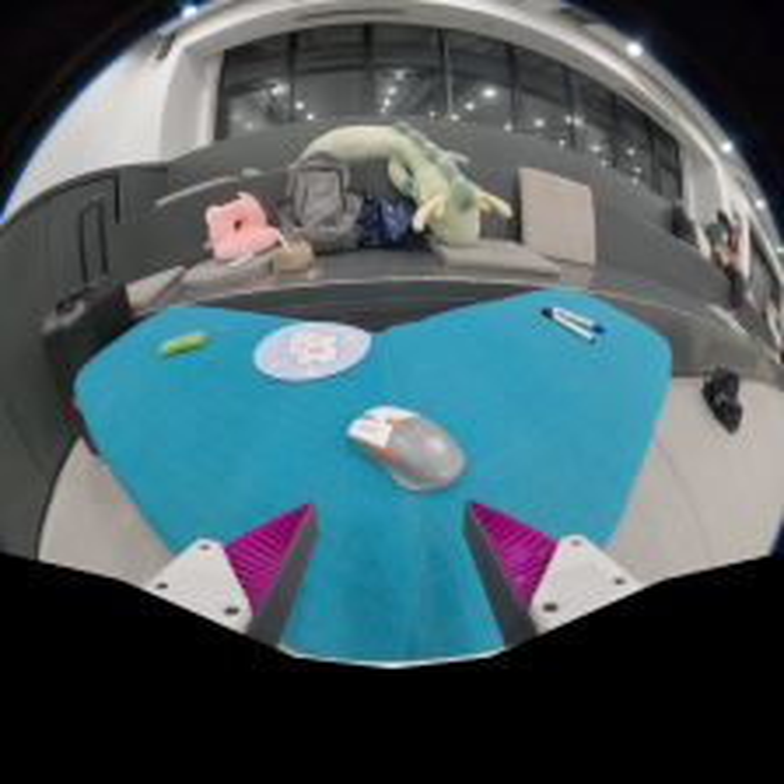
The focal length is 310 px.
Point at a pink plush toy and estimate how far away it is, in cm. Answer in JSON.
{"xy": [239, 225], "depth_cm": 106.1}
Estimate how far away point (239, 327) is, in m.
0.588
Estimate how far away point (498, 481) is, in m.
0.288
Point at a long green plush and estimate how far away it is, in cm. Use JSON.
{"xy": [421, 169], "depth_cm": 95.3}
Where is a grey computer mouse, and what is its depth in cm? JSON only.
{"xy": [407, 446], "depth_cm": 28.0}
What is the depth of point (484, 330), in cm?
55.3
